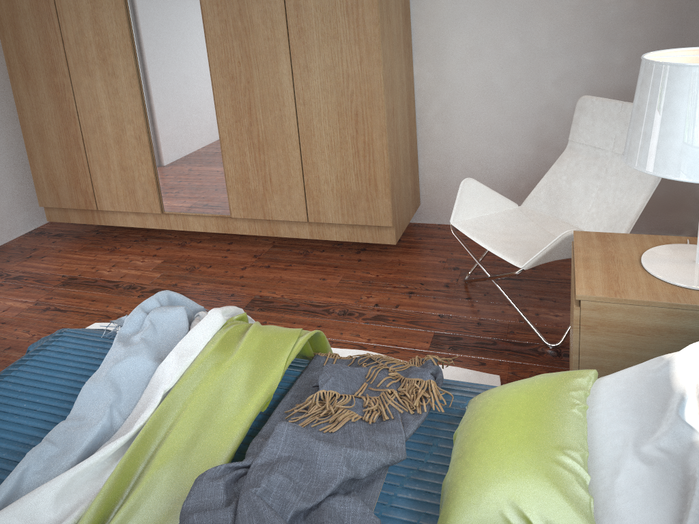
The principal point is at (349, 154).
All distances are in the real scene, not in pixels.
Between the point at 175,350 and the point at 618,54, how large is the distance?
2.38m

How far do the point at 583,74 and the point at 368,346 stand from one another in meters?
1.69

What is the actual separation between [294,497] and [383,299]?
5.06 feet

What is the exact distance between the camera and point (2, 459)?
145 cm

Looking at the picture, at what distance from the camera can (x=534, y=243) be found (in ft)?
7.89

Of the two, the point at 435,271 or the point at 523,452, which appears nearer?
the point at 523,452

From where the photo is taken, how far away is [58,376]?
69.4 inches

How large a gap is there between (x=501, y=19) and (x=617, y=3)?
53 centimetres

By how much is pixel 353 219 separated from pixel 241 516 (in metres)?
1.88

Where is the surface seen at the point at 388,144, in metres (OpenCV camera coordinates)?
(0.18, -0.04, 2.76)

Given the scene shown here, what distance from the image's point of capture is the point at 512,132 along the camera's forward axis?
313 cm

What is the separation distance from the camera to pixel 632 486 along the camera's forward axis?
970 mm

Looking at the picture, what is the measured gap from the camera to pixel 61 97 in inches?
129

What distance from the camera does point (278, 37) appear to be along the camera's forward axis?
2764mm

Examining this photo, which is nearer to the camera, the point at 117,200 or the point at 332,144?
the point at 332,144

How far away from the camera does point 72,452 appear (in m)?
1.37

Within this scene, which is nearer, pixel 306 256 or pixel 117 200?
pixel 306 256

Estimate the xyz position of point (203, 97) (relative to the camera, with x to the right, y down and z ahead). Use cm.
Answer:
(-74, -29, 300)

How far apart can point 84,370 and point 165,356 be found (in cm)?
26

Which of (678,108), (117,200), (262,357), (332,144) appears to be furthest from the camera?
(117,200)

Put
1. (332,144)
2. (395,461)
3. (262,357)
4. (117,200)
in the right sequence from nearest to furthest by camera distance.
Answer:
(395,461)
(262,357)
(332,144)
(117,200)

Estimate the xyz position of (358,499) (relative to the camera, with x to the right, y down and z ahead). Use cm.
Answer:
(2, 66, 114)

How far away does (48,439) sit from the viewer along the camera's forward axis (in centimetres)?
140
